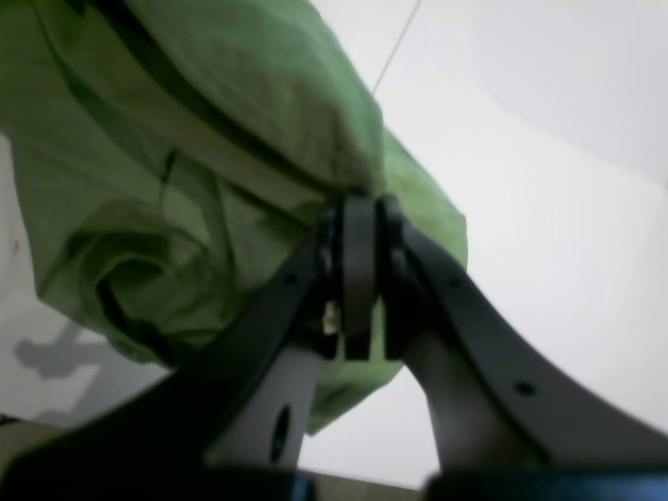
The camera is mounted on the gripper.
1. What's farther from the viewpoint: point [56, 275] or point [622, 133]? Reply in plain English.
Looking at point [56, 275] and point [622, 133], the one further back is point [622, 133].
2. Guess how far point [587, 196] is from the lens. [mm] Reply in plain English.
The scene depth at point [587, 196] is 344 millimeters.
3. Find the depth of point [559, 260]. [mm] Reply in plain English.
From the lens, point [559, 260] is about 353 millimeters away.
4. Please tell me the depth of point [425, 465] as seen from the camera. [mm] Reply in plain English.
Point [425, 465] sits 367 millimeters from the camera.
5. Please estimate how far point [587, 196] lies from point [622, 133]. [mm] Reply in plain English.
The distance separating point [587, 196] and point [622, 133] is roughly 68 millimeters.
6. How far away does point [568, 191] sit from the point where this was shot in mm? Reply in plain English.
The z-distance from the camera to point [568, 191] is 336 millimeters.
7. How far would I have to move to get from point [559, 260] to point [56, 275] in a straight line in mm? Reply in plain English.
The vector from point [559, 260] to point [56, 275] has a length of 394 millimeters.
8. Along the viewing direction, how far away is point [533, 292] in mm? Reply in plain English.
From where the picture was taken, point [533, 292] is about 353 millimeters away.
